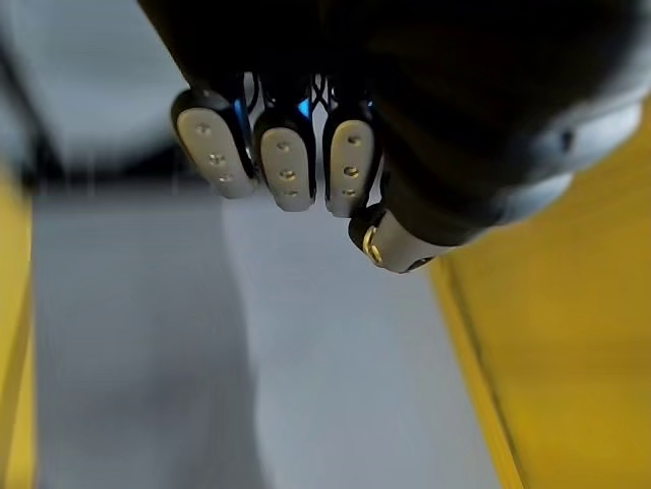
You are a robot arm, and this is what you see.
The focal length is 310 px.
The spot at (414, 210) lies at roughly seven centimetres from the camera.
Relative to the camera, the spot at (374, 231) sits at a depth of ten centimetres.
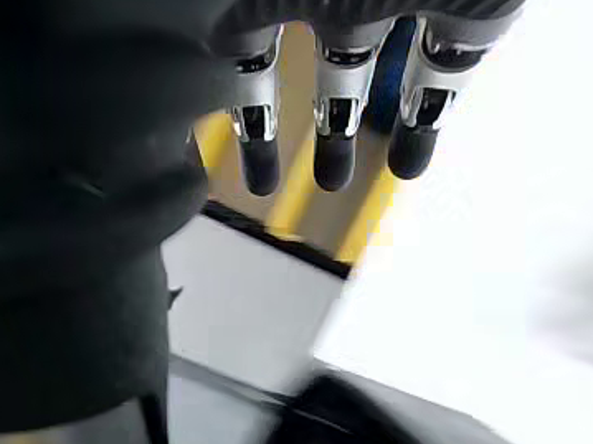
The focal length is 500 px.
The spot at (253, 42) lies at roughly nine centimetres from the camera.
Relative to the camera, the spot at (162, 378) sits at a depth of seven centimetres.
